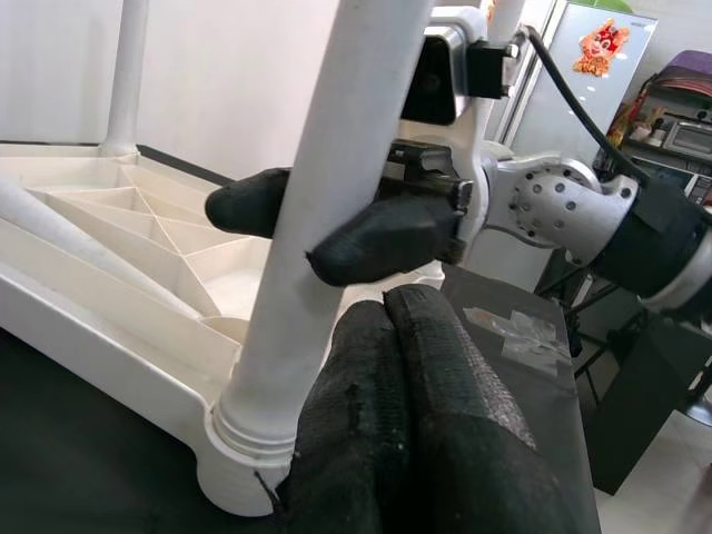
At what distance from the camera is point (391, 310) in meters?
0.082

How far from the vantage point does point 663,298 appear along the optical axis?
238mm

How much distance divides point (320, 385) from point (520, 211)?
220mm

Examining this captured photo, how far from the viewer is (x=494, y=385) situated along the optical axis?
0.198ft

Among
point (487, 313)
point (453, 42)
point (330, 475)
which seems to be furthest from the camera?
point (487, 313)

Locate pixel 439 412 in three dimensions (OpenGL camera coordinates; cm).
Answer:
(1.0, -2.0, -6.1)

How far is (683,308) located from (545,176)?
9.9 cm

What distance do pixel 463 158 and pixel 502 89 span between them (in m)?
0.044

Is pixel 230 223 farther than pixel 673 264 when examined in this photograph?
No

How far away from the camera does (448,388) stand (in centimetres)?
6.0

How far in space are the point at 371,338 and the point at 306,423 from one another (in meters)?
0.016

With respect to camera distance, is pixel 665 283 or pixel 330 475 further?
pixel 665 283

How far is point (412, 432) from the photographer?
0.209 feet

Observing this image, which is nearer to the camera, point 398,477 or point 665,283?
point 398,477

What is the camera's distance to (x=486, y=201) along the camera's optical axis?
0.812 feet

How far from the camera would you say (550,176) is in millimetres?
250

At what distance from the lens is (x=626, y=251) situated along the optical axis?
0.237 meters

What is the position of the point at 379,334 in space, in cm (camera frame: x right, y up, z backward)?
(0.3, -1.1, -7.3)

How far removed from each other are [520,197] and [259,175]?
6.06 inches

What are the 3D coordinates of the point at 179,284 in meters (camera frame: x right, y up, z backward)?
(-0.108, -0.011, -0.268)

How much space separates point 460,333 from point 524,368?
1.342ft

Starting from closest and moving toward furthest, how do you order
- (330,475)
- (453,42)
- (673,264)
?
(330,475) → (453,42) → (673,264)

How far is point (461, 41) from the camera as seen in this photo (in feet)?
0.550
